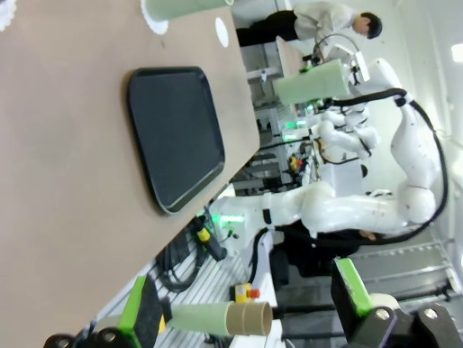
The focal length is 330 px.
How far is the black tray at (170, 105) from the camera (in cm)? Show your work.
True span ≈ 26.1 cm
Edges: (161, 68), (193, 197)
Apparent span = sqrt((193 - 161)^2 + (197 - 68)^2) = 133 px
Depth = focal length * true span / apparent span = 330 * 26.1 / 133 = 64.8 cm
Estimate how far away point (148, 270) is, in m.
0.709
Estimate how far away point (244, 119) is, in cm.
109.1
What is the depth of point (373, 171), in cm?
426.7
